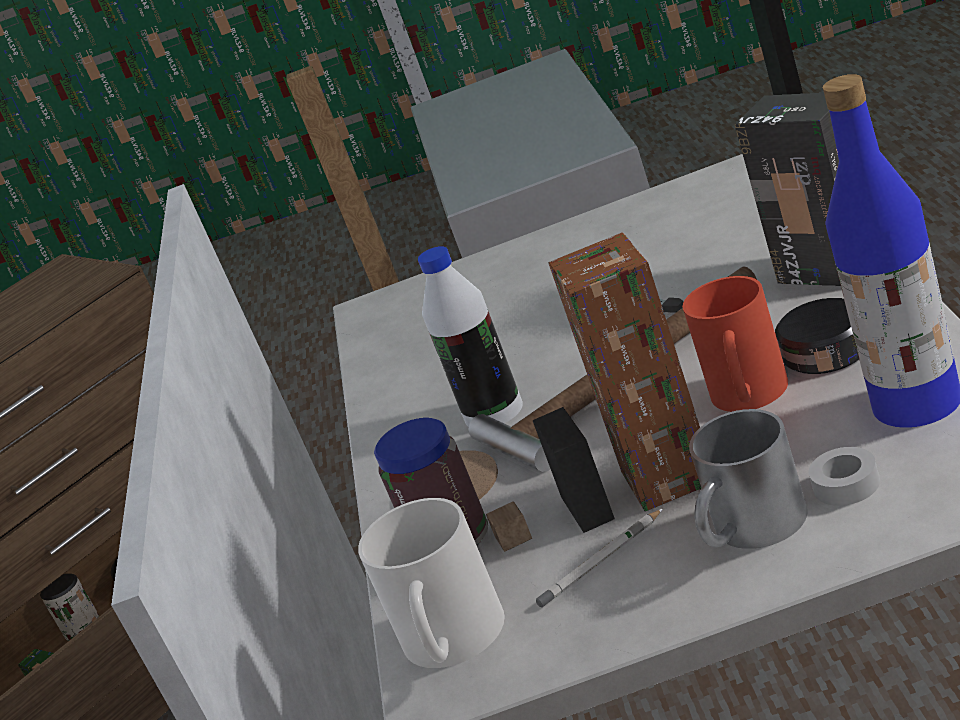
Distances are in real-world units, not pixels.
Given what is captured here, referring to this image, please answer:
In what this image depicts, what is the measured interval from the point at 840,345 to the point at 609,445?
22.9cm

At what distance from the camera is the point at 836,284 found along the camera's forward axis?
1.534 metres

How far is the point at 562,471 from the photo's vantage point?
1287 mm

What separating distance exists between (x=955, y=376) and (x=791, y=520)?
0.203 meters

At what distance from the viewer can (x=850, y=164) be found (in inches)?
47.35

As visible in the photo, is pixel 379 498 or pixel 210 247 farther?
pixel 210 247

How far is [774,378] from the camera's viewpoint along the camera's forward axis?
1389 millimetres

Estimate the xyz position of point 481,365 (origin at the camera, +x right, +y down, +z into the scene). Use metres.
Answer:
(0.001, 0.005, 1.489)

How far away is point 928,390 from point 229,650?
0.614 m

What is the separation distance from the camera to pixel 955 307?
3128 millimetres

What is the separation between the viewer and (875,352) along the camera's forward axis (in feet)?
4.156

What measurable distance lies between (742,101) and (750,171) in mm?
3032

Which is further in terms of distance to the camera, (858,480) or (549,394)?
(549,394)

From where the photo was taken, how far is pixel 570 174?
3495mm

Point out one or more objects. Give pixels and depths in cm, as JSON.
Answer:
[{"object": "bottle", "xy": [886, 273], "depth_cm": 122.1}, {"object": "box", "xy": [631, 366], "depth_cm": 125.2}]

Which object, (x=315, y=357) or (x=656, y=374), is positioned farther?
(x=315, y=357)

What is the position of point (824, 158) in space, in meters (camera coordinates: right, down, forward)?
(0.328, -0.192, 1.457)

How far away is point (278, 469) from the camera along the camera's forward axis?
1752mm
